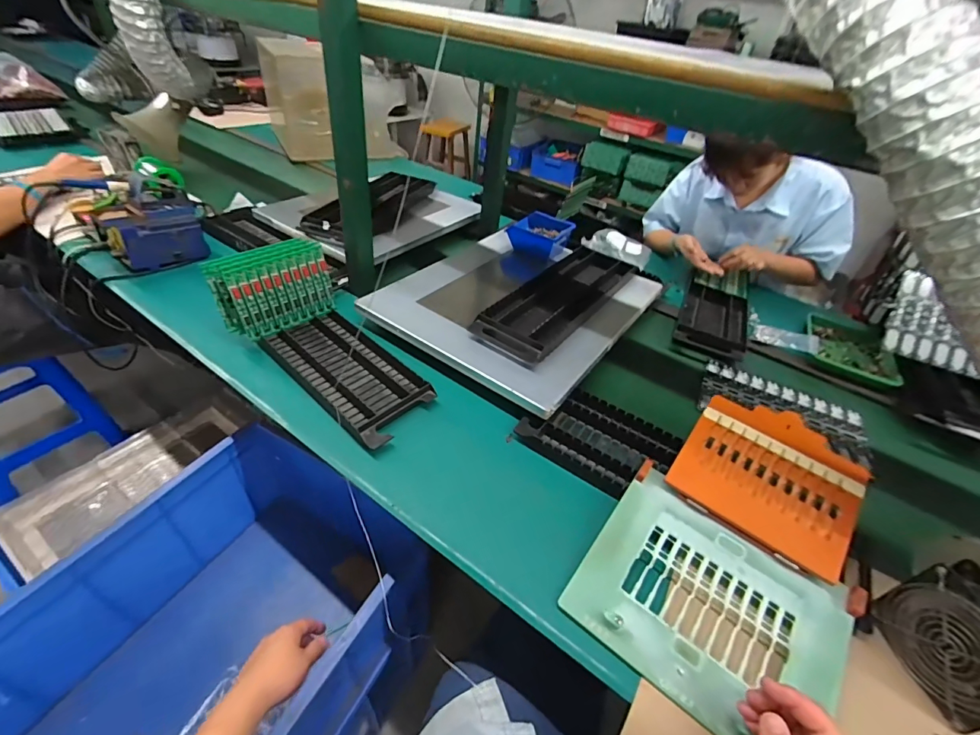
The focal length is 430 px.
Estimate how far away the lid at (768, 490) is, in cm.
55.8
